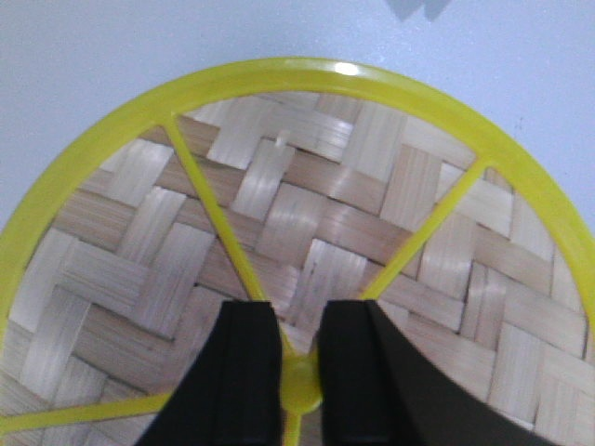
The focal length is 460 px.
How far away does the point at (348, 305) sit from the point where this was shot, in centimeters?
I'd estimate 11.0cm.

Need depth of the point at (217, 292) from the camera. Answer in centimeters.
About 13.7cm.

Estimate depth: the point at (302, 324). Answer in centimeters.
Around 13.2cm.

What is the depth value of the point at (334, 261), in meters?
About 0.139m from the camera.

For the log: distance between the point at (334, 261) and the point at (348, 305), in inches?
Around 1.2in.

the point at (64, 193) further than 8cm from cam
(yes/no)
yes

